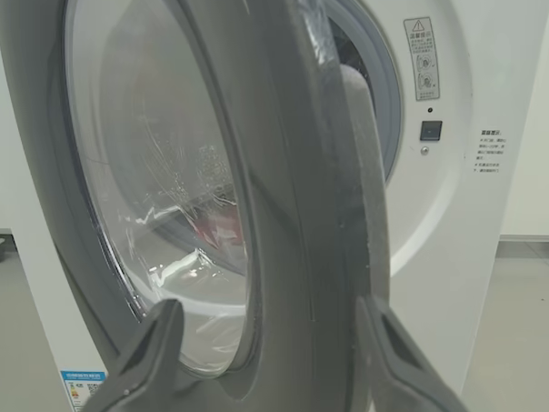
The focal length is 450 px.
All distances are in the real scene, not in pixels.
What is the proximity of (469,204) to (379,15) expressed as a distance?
0.21m

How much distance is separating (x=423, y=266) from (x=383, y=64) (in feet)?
0.72

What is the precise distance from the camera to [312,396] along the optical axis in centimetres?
13.3

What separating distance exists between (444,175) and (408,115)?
0.243 feet

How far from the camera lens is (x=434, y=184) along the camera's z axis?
0.47 m

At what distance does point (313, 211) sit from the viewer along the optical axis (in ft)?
0.39

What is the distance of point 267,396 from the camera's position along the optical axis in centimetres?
14.7

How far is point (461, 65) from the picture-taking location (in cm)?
43.4

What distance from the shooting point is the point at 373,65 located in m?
0.43

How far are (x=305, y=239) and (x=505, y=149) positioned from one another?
1.324 feet

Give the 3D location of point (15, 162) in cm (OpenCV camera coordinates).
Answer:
(-25.4, -4.3, 43.6)

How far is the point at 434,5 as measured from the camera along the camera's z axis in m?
0.42

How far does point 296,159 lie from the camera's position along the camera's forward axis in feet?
0.38

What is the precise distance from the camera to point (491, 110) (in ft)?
1.45

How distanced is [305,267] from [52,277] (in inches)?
18.12

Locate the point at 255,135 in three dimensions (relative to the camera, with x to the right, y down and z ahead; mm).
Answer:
(-5, -18, 119)

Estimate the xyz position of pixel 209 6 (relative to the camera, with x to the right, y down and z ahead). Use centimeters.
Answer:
(-1.6, -5.0, 11.8)
